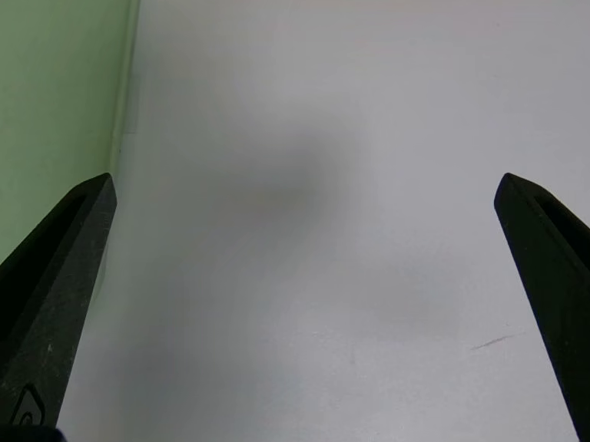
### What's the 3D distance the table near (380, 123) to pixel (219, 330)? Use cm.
My estimate is 13.6 cm.

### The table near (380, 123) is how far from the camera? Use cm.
It's 26.5 cm away.

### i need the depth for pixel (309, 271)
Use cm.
I'd say 25.7 cm.

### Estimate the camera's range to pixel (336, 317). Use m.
About 0.256 m.

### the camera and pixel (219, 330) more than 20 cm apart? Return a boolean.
true

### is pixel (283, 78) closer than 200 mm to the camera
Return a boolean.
false

